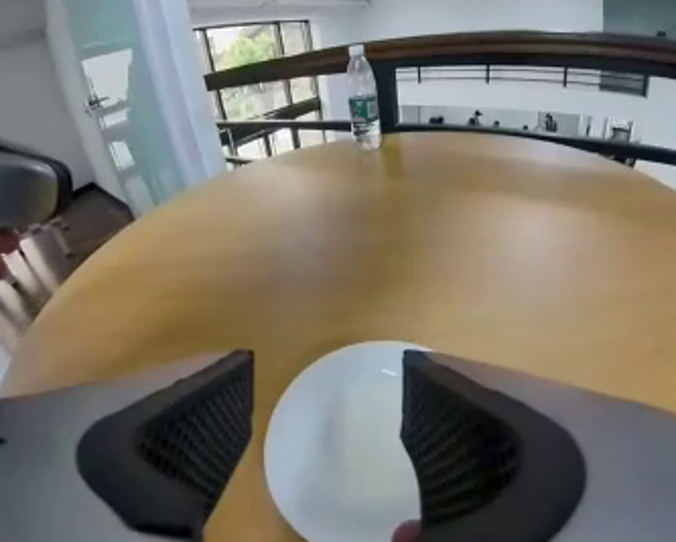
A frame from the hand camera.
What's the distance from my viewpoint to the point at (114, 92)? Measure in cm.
~109.0 cm

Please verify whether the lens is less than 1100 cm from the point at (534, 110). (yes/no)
yes

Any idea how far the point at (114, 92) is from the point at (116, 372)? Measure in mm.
~1499 mm

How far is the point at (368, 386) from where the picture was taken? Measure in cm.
~22.7 cm

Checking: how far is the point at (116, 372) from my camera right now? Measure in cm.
~26.6 cm

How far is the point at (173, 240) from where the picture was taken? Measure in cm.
~45.0 cm

